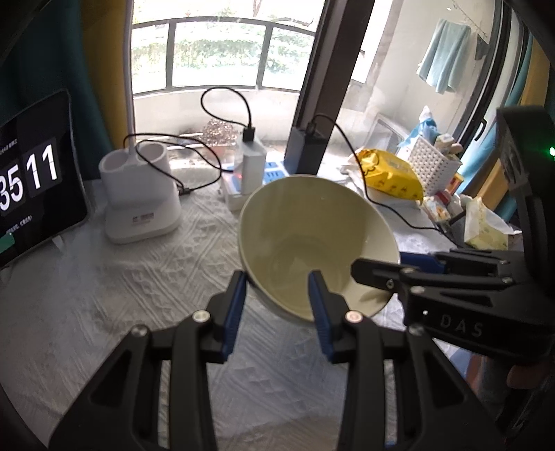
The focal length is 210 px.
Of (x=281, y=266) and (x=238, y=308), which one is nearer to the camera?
(x=238, y=308)

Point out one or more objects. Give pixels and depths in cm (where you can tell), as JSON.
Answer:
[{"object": "cream bowl", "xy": [312, 232], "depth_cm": 19.0}, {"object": "white tablecloth", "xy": [104, 298], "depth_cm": 15.1}, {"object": "tissue pack", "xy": [486, 226]}, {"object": "white charging dock", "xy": [139, 201], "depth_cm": 21.1}]

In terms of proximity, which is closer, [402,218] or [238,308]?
[238,308]

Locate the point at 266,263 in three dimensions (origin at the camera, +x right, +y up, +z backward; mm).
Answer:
(-8, -31, -170)

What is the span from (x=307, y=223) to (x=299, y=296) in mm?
63

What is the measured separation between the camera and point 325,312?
8.2cm

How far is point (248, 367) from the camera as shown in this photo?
15.1cm

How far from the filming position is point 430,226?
0.326 meters

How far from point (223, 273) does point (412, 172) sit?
355 millimetres

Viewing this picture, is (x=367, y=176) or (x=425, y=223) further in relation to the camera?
(x=425, y=223)

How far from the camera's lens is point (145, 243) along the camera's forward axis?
206mm

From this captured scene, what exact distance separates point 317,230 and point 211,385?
16.7 cm

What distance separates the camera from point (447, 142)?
0.286 metres

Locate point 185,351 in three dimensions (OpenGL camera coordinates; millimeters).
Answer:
(-31, -43, -58)

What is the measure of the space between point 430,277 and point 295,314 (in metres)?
0.071

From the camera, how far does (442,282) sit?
75 mm

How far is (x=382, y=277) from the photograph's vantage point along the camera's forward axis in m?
0.115

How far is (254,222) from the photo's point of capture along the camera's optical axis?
0.494 feet
